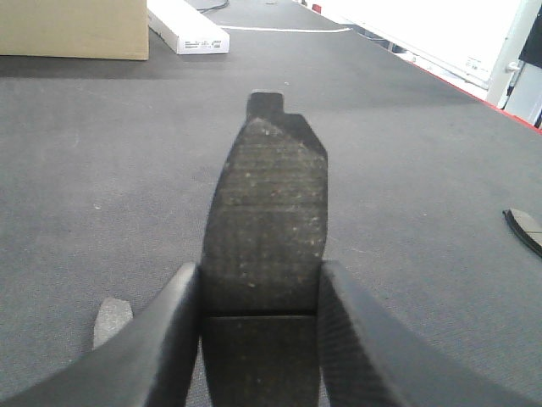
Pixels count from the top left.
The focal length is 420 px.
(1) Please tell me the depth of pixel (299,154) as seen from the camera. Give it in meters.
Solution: 0.115
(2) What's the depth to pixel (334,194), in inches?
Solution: 23.5
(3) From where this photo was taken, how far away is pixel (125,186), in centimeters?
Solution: 55.6
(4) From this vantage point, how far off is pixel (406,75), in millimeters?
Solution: 1144
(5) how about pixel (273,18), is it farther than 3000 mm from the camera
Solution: no
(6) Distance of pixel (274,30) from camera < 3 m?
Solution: yes
